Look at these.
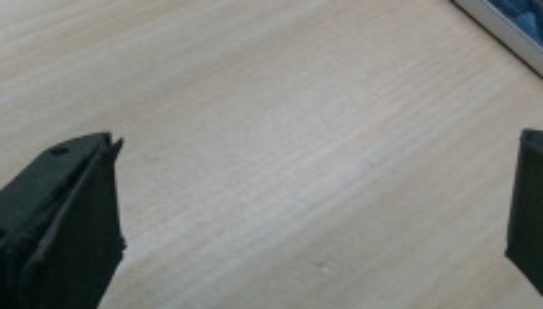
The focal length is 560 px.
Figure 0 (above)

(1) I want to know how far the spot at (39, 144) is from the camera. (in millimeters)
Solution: The depth is 135 mm.
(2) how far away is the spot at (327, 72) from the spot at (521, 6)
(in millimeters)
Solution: About 66 mm, straight-line.
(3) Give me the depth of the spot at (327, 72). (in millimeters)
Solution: About 156 mm from the camera.
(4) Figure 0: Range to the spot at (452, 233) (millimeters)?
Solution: Somewhere near 139 mm.
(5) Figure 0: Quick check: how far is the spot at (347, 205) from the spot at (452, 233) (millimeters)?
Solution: Roughly 27 mm.
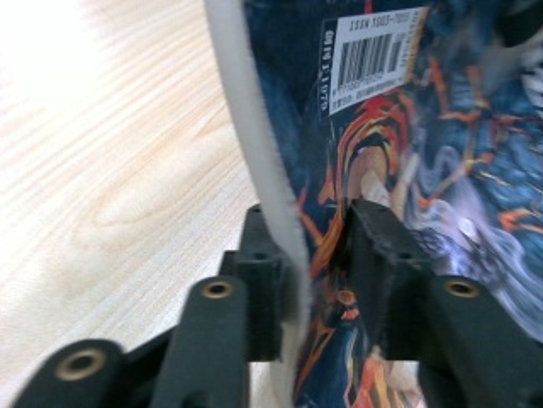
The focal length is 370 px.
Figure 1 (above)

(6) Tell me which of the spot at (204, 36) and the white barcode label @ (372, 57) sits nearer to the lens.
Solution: The white barcode label @ (372, 57) is nearer.
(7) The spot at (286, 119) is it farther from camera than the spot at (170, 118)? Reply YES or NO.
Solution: NO
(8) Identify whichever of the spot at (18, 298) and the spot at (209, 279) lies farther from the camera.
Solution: The spot at (18, 298), I'd say.
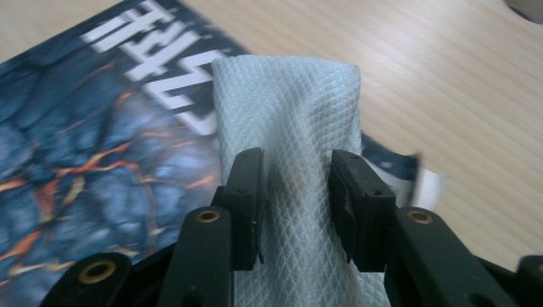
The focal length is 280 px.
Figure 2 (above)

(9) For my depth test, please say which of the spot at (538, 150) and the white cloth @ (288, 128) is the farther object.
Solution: the spot at (538, 150)
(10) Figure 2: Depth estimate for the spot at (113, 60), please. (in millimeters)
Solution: Its depth is about 134 mm.
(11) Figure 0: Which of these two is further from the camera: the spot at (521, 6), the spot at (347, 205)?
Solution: The spot at (521, 6) is deeper.
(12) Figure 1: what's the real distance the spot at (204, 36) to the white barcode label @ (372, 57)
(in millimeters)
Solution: approx 220 mm
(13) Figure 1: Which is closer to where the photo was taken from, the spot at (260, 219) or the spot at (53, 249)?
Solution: It's the spot at (260, 219).
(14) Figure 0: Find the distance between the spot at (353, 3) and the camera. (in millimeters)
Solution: Looks like 170 mm.
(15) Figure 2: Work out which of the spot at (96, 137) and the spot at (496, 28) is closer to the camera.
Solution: The spot at (96, 137) sits closer.
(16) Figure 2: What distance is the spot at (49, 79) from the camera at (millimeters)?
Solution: 125 mm from the camera.
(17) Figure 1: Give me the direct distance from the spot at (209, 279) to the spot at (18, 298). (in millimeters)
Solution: Somewhere around 109 mm.
